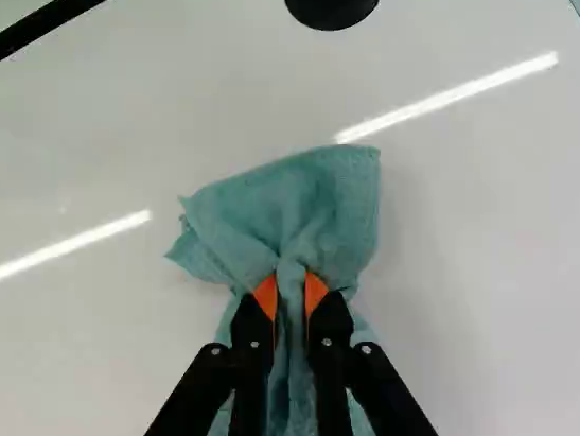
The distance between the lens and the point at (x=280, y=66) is 238mm.
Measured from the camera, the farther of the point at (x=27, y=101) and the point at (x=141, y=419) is the point at (x=27, y=101).
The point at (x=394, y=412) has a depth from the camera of 88mm.
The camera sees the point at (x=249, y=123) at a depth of 233mm.
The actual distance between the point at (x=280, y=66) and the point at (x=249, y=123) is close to 58mm.
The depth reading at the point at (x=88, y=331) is 218mm.
